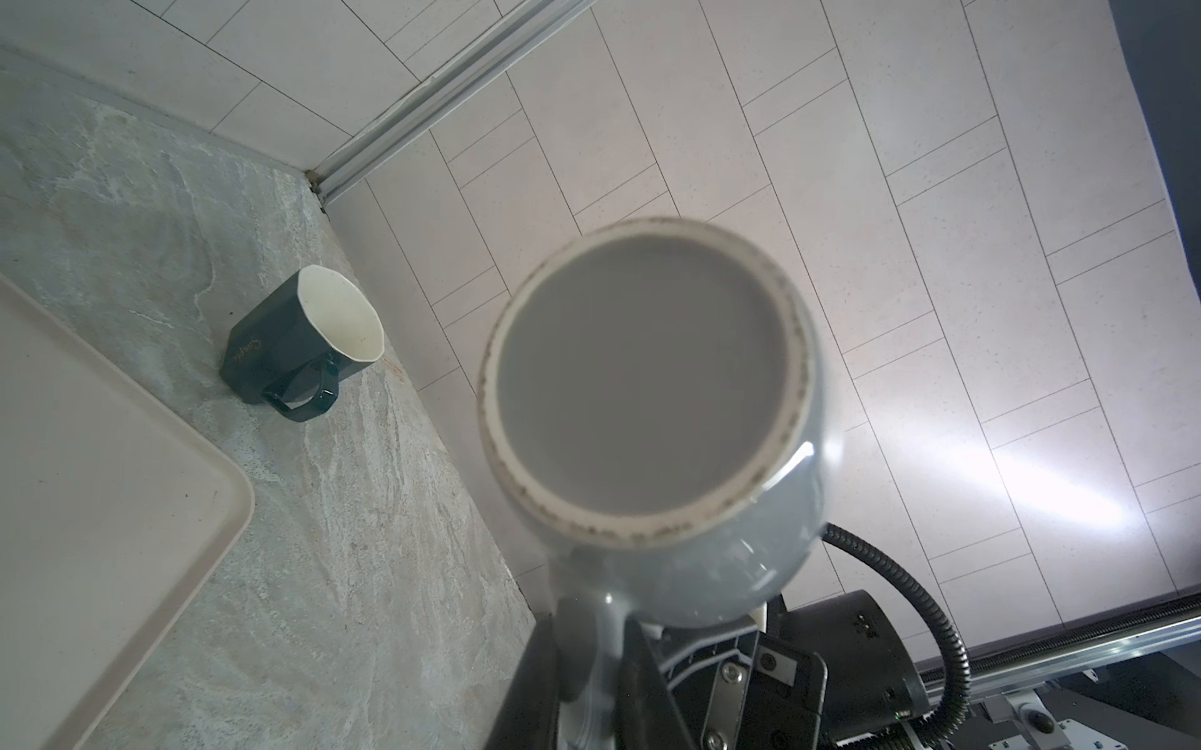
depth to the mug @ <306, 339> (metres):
0.32
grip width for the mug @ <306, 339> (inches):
3
